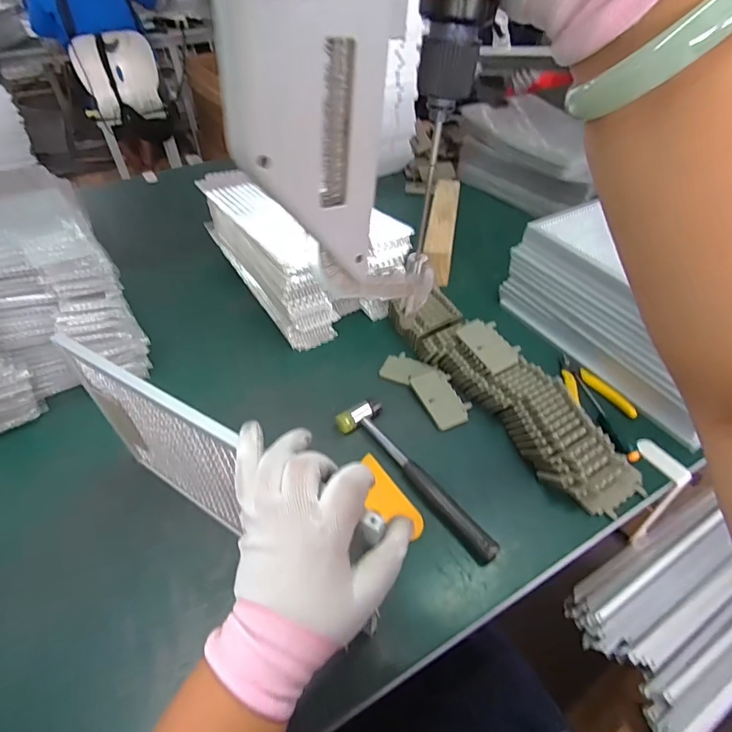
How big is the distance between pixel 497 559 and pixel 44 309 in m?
0.58

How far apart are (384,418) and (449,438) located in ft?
0.28

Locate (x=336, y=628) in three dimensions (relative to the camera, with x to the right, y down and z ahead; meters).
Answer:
(-0.017, 0.153, 0.265)

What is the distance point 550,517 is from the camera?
497 millimetres

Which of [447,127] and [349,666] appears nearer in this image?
[349,666]

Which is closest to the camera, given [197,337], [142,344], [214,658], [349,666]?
[214,658]

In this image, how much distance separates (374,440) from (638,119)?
435 mm

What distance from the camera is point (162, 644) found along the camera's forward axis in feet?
1.37

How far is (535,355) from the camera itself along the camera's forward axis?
26.93 inches

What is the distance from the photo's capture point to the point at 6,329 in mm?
531

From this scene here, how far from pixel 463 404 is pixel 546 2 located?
45.8 centimetres

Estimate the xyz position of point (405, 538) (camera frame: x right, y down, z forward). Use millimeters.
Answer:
(25, 112, 295)

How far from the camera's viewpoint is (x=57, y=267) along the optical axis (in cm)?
51.0

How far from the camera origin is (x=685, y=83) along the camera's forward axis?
6.76 inches

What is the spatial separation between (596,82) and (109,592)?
66.3 cm

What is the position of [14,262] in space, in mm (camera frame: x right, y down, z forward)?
(-387, -114, 500)

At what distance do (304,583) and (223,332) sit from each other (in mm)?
543

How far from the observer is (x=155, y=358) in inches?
26.60

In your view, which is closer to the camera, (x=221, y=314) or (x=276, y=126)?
(x=276, y=126)

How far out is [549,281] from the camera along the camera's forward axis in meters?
0.66

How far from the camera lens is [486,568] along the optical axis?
0.46 m

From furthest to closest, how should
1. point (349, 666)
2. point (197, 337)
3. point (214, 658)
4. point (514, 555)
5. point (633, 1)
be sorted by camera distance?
point (197, 337), point (514, 555), point (349, 666), point (214, 658), point (633, 1)

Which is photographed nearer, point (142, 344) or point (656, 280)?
point (656, 280)
